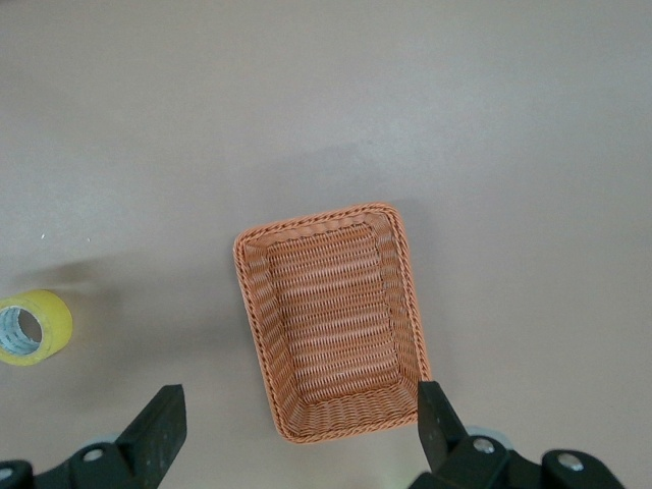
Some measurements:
need width of the basket at (x=327, y=285)
Reply in plain English.
Answer:
That'd be about 24.1 centimeters.
How far away from the viewer does the basket at (x=327, y=285) sit? Reply in plain English.
Answer:
The camera is 62.4 centimeters from the basket at (x=327, y=285).
How far apart are the tape at (x=18, y=348) and the basket at (x=327, y=285) in real space, point to point? Reply in plain English.
Answer:
About 49.7 centimeters apart.
